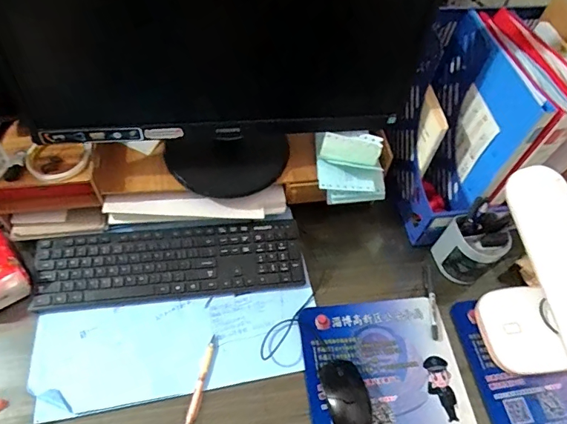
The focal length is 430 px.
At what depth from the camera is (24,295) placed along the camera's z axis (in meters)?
0.677

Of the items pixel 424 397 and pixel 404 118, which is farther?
pixel 404 118

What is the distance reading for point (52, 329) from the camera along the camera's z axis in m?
0.662

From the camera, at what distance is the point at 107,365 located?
25.25 inches

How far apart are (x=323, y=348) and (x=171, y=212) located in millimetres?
333

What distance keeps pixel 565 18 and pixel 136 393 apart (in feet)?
2.792

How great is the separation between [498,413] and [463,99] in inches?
19.30

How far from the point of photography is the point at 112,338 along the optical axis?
2.182 ft

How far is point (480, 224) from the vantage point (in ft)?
2.267

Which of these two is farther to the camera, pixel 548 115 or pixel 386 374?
pixel 386 374

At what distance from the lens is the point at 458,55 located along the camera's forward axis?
0.703 m

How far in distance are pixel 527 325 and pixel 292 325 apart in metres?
0.366

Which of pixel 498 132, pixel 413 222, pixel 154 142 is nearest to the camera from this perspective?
pixel 498 132

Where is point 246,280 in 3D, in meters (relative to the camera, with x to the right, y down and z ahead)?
(-0.062, 0.114, 0.709)

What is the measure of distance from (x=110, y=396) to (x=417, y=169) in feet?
1.963

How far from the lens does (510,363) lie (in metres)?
0.667

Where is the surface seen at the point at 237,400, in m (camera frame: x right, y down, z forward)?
(-0.067, 0.274, 0.621)

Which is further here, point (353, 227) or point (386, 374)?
point (353, 227)

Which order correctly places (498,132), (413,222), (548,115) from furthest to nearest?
(413,222)
(498,132)
(548,115)

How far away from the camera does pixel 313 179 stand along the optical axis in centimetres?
73.2

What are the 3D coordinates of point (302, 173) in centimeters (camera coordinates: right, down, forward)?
(3.2, -6.6, 72.7)

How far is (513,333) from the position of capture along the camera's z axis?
67.3 centimetres

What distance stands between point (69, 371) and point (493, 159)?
2.335 feet
